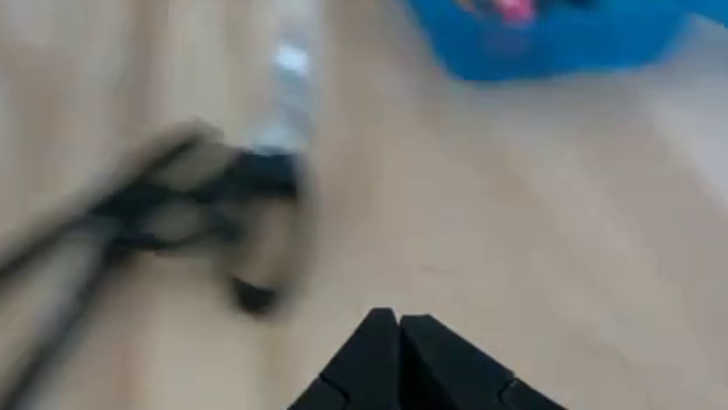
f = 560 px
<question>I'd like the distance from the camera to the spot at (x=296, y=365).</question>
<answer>7.2 inches</answer>
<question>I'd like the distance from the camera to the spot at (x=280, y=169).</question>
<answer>9.3 inches</answer>
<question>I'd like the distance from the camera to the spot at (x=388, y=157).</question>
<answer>10.0 inches</answer>
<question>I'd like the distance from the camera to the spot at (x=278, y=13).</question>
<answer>13.4 inches</answer>
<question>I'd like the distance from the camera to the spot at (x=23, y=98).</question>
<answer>10.9 inches</answer>
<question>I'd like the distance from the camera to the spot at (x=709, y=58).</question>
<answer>12.4 inches</answer>
